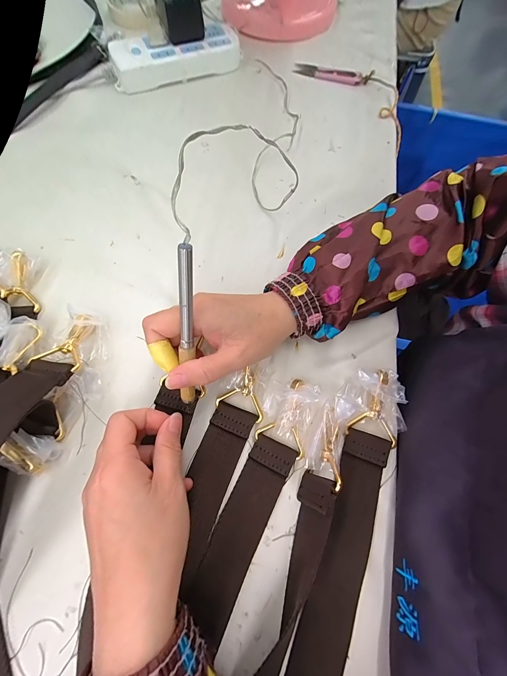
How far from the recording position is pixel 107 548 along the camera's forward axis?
15.0 cm

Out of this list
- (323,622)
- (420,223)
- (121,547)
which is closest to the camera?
(121,547)

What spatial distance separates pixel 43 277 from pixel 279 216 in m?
0.264

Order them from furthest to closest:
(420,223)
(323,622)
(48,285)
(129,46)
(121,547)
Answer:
1. (129,46)
2. (48,285)
3. (420,223)
4. (323,622)
5. (121,547)

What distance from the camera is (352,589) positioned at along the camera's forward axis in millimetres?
198

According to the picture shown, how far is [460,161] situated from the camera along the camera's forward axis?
3.325ft

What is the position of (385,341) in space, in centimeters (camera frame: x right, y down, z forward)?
(13.0, 0.4, 27.3)

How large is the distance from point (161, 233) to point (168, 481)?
24.7cm

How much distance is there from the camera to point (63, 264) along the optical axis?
0.295m

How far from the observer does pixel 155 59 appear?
0.386 metres

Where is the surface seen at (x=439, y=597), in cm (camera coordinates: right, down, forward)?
(11.4, 15.9, 16.9)

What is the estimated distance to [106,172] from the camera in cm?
34.1

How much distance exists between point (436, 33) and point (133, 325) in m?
1.533

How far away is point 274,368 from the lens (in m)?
0.254

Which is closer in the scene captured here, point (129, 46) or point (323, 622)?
point (323, 622)

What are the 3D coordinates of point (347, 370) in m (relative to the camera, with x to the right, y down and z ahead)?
(0.088, 0.030, 0.261)

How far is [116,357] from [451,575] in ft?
0.964

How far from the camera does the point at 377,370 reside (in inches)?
9.84

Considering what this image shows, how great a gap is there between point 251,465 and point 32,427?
0.580ft

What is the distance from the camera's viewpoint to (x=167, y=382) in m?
0.196

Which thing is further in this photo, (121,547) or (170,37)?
(170,37)

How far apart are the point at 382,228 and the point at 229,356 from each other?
0.172 meters
